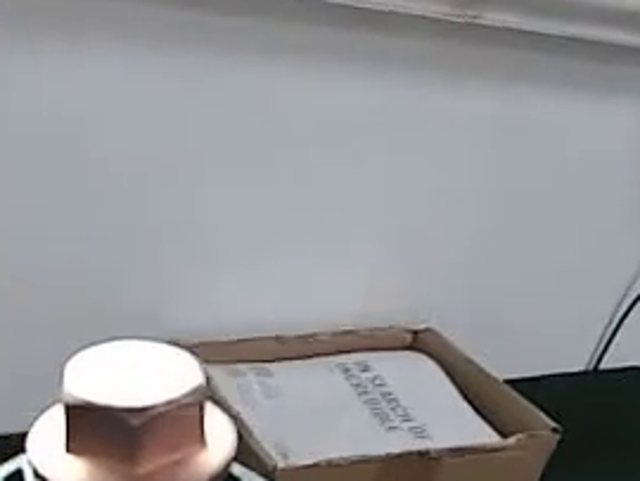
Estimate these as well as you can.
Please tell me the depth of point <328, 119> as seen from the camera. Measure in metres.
Approx. 0.527 metres.
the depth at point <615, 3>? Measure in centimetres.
Approx. 56.2 centimetres.
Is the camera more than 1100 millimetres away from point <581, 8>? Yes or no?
No.
